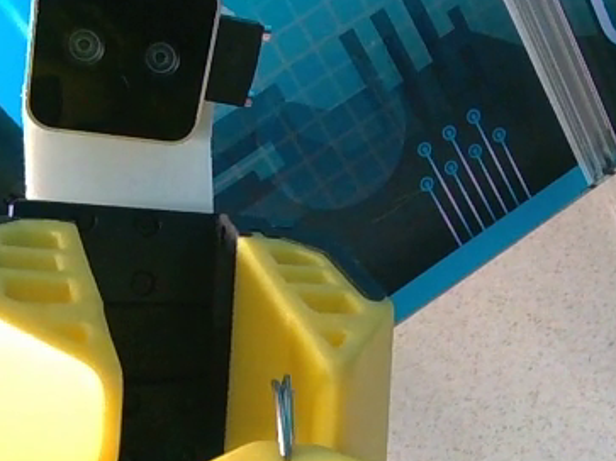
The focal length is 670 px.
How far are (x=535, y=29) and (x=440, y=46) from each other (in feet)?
0.38

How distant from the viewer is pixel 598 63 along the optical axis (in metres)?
0.79

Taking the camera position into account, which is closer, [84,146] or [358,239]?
[84,146]

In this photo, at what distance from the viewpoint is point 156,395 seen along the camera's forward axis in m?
0.17

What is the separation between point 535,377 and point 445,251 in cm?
29.2

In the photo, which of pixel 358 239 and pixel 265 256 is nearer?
pixel 265 256

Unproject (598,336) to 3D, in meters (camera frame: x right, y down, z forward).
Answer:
(0.251, 0.092, 0.583)

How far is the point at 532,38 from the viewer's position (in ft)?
2.63

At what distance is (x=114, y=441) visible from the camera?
0.291 feet

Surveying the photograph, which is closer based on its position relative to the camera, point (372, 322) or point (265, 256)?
point (372, 322)

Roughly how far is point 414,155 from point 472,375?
296 millimetres

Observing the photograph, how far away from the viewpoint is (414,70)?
789mm

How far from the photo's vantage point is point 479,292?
736mm

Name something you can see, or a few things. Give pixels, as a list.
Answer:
- keyring (282, 412)

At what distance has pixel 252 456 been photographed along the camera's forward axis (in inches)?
3.33

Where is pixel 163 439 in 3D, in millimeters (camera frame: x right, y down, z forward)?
(-37, 53, 167)

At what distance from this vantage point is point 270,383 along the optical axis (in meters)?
0.13

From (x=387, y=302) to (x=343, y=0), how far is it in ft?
2.21
